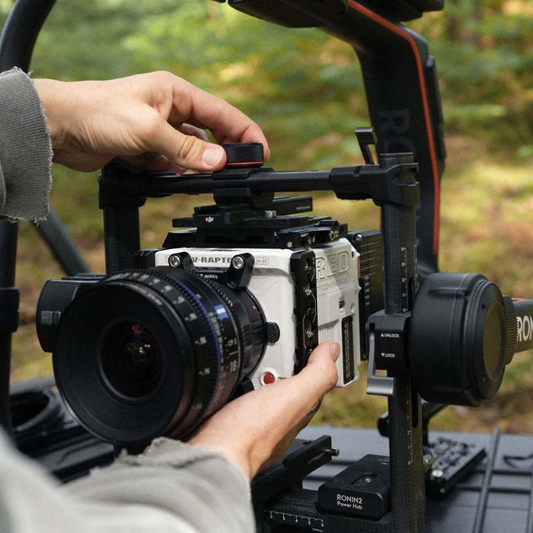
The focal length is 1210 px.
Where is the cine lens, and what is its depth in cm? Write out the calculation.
Position in the image: (155, 352)
Endpoints: (58, 384), (262, 316)
Size in the image = √((262 - 58)² + (384 - 316)²) = 215 px
Physical size ≈ 14.3 cm
Distance = focal length × physical size / size in the image = 1210 × 14.3 / 215 = 80.5 cm
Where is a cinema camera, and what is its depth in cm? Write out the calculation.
Position in the image: (211, 312)
Endpoints: (59, 379), (378, 239)
Size in the image = √((378 - 59)² + (379 - 239)²) = 348 px
Physical size ≈ 24.3 cm
Distance = focal length × physical size / size in the image = 1210 × 24.3 / 348 = 84.5 cm
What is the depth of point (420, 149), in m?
1.041
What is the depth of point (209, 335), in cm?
79.1
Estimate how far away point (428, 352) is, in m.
0.814
